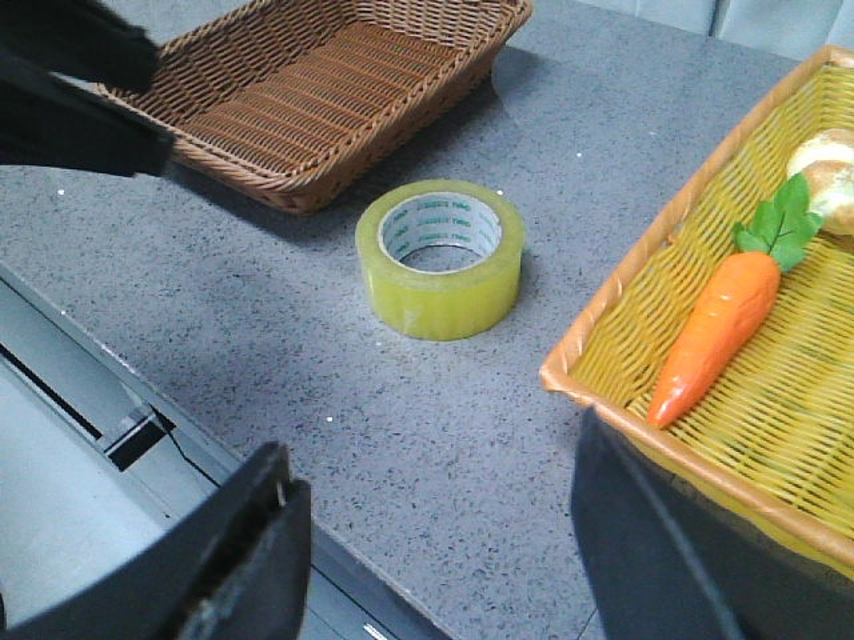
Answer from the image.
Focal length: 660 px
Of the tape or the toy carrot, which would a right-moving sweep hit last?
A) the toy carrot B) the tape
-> A
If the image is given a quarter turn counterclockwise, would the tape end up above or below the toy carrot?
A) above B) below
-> B
